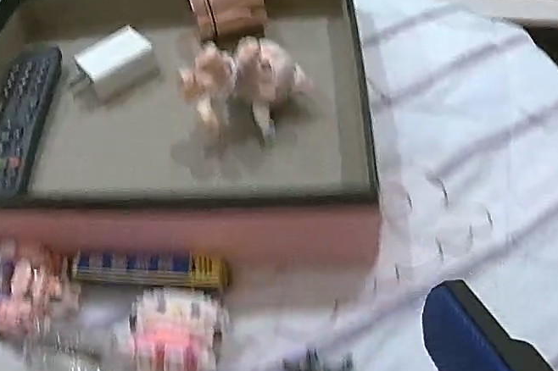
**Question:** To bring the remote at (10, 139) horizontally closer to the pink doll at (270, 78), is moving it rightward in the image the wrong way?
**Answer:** no

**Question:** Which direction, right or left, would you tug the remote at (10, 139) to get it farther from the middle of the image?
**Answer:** left

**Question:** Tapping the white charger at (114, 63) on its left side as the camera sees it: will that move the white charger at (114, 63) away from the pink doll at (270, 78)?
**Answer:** no

